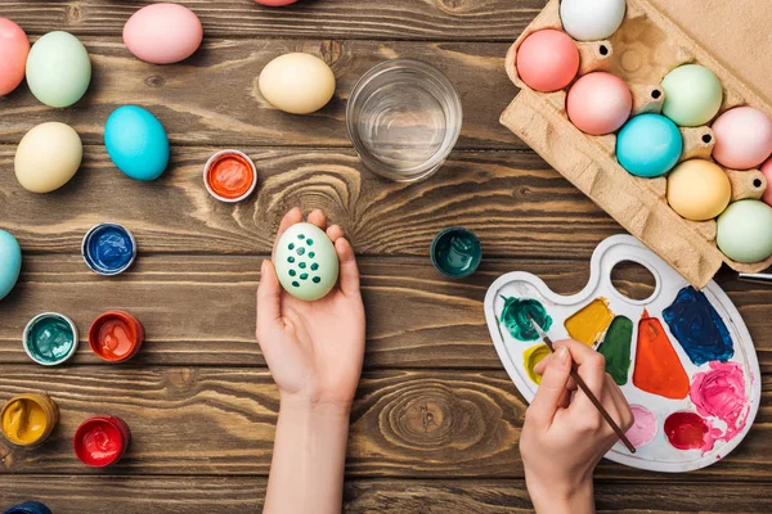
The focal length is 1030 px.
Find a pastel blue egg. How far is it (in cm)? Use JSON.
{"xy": [137, 143], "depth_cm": 74.2}
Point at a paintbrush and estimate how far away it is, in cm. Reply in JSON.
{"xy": [587, 391], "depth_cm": 68.5}
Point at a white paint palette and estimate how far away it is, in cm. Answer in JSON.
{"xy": [640, 354], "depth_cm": 77.8}
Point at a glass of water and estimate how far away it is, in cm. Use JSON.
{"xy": [404, 118], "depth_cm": 77.6}
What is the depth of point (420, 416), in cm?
77.9
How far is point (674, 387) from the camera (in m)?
0.78
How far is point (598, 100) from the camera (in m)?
0.71
